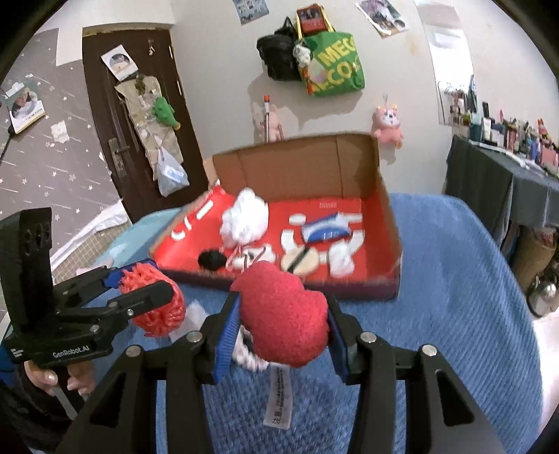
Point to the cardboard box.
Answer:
[381, 196]

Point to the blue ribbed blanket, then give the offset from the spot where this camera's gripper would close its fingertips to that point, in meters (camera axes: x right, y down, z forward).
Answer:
[454,314], offset (0.190, 0.043, 0.037)

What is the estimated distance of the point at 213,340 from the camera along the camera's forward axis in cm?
7.1

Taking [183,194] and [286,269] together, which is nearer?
[286,269]

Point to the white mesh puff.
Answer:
[245, 218]

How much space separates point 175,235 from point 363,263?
12.33 inches

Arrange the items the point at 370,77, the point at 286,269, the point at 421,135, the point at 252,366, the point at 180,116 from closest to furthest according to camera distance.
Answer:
the point at 252,366, the point at 286,269, the point at 370,77, the point at 421,135, the point at 180,116

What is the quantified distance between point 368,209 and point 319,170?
0.402ft

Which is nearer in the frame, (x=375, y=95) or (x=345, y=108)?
(x=375, y=95)

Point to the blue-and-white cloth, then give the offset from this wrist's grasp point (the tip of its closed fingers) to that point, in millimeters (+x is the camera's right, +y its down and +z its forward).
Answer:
(327, 229), offset (71, -57, 192)

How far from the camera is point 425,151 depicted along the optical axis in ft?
3.203

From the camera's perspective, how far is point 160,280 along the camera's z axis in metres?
0.134

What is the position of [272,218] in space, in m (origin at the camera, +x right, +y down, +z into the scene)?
(-0.015, -0.047, 0.415)

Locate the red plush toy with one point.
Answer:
(285,314)

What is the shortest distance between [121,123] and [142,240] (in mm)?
987

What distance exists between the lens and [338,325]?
82 mm

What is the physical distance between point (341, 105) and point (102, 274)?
1.300m

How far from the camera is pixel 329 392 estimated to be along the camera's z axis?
0.150m

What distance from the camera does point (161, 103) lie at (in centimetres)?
101.4

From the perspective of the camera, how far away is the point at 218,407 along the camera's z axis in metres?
0.152

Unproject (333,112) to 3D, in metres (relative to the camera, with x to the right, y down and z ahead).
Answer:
(0.310, -0.760, 1.060)

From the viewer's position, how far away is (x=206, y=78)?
44.60 inches
